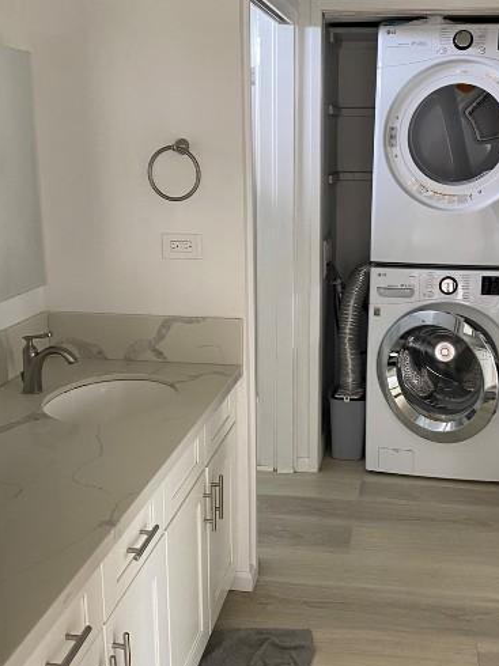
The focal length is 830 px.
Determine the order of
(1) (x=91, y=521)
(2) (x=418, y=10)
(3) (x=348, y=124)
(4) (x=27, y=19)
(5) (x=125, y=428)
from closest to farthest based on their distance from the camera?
(1) (x=91, y=521)
(5) (x=125, y=428)
(4) (x=27, y=19)
(2) (x=418, y=10)
(3) (x=348, y=124)

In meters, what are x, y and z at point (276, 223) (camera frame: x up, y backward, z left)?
(0.49, -3.71, -0.12)

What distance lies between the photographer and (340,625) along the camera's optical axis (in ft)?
9.02

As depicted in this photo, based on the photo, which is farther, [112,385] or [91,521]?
[112,385]

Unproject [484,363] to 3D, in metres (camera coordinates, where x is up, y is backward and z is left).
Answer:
(-0.14, -3.69, -1.06)

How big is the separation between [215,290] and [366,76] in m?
2.00

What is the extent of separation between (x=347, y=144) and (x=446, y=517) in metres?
1.99

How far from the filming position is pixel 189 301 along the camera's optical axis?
2809 mm

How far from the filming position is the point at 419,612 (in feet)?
9.27

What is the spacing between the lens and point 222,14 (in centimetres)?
257

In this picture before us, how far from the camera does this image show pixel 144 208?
277cm

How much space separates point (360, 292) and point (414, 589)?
1538 millimetres

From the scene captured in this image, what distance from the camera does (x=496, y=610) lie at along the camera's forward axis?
282 cm

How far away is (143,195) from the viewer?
2.76 metres

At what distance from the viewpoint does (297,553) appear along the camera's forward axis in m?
3.24

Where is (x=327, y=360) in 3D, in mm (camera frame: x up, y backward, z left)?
(-144, -4271, -401)

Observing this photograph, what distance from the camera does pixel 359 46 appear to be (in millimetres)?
4223

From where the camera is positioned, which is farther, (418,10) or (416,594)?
(418,10)

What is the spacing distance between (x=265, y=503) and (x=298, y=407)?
50 centimetres

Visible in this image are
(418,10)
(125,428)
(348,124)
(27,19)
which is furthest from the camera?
(348,124)

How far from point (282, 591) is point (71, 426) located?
1.19 metres

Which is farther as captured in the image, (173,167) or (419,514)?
(419,514)

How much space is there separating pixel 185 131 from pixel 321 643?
1.71m
